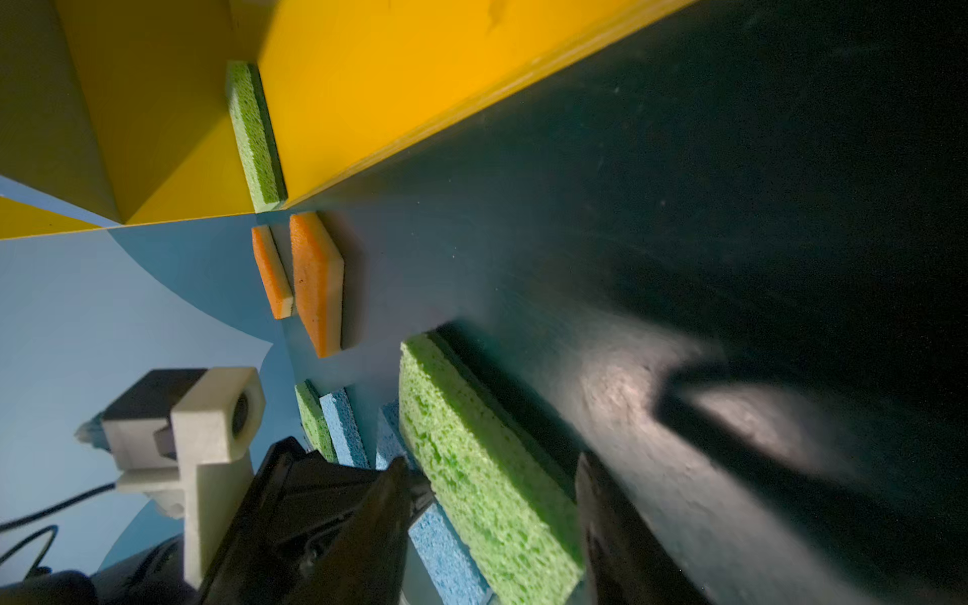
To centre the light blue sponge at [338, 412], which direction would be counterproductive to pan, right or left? right
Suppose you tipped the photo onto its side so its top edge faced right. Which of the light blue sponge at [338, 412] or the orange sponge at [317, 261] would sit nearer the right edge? the orange sponge
